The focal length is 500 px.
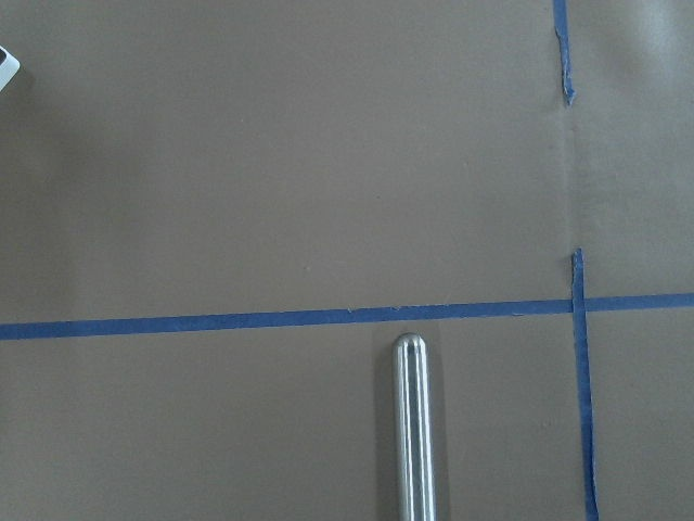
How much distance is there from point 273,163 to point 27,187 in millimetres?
158

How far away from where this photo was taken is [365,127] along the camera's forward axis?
1.157 ft

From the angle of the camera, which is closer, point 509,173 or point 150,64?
point 150,64

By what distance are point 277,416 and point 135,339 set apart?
0.105m

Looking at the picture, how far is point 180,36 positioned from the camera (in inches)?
13.42

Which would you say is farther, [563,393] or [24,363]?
[563,393]

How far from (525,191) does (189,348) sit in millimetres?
258

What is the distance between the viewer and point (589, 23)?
37.8cm

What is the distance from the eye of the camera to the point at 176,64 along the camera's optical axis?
339 mm

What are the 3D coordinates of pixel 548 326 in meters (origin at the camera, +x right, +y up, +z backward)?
(0.143, -0.045, -0.360)

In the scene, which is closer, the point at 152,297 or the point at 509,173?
the point at 152,297

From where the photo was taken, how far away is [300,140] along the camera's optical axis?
347 millimetres

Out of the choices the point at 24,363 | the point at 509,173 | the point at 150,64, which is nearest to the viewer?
the point at 24,363

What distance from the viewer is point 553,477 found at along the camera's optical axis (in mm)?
353

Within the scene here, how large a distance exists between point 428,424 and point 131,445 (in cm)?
19.2

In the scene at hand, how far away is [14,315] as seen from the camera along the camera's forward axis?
0.317m

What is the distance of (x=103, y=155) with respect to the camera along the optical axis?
1.082 feet

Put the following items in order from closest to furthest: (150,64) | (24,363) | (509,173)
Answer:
(24,363), (150,64), (509,173)

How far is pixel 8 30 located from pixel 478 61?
12.58 inches

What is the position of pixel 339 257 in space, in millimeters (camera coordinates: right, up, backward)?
(-5, 4, -345)

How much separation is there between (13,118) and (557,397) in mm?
412

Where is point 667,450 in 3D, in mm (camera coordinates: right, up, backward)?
(232, -136, -364)

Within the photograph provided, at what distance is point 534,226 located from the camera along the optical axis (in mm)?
363
